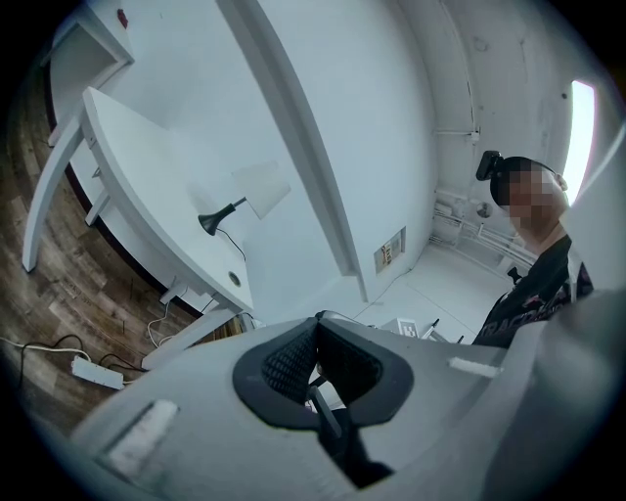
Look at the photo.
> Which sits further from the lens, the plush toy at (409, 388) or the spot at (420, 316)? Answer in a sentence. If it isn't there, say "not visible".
not visible
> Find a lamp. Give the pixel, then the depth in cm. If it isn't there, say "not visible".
(264, 188), 49.1 centimetres
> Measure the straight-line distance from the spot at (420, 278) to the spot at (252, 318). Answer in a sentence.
That's roughly 223.4 centimetres.
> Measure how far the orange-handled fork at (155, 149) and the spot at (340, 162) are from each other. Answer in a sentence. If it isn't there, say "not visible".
not visible
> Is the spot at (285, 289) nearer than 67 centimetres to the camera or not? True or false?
False
